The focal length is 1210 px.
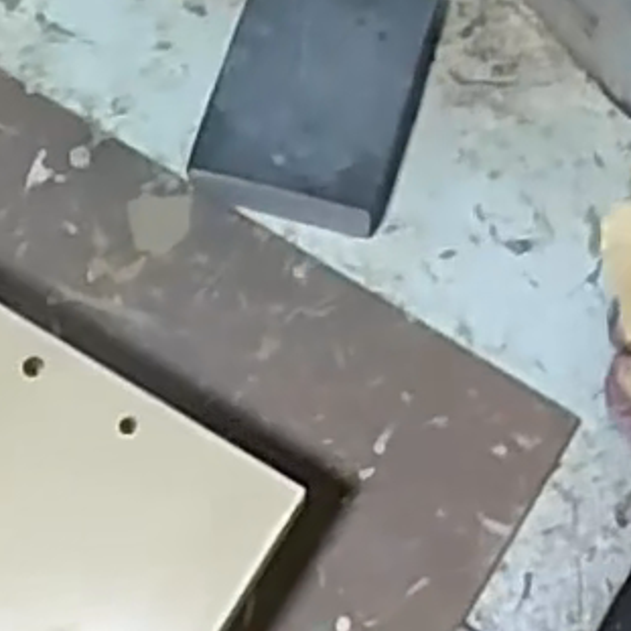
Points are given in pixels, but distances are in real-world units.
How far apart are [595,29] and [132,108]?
0.179 m

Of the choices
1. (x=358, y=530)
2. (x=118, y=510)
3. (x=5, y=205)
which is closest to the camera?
(x=118, y=510)

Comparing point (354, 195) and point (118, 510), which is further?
point (354, 195)

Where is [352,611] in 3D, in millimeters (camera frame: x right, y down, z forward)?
(12, 96, 394)

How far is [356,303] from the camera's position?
16.86 inches

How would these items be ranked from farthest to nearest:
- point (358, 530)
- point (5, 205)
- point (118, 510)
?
1. point (5, 205)
2. point (358, 530)
3. point (118, 510)

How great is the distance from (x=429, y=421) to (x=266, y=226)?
9.8cm

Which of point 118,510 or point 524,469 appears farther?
point 524,469

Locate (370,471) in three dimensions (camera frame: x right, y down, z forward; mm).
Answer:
(18, 52, 408)

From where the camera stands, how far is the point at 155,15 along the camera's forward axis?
48.4cm

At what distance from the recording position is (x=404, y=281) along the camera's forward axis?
0.447 m

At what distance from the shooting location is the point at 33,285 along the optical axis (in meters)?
0.431

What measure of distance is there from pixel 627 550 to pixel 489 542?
5.0cm

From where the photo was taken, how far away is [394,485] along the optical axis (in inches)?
15.96

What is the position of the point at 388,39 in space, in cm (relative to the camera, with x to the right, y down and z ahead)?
(2.7, -10.3, 45.0)

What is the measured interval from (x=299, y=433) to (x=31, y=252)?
0.117m

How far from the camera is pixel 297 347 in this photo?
42.3 cm

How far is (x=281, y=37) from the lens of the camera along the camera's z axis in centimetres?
45.1

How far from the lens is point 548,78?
1.557ft

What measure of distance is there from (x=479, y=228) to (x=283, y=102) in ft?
0.285

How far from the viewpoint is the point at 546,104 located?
0.470 metres

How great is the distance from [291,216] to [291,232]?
0.013 m
